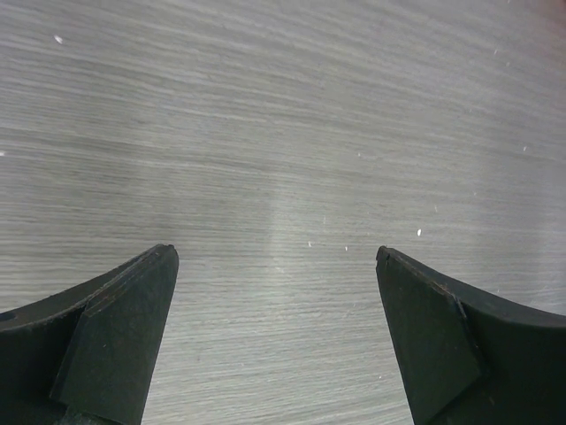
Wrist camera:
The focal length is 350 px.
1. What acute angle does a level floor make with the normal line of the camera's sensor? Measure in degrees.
66
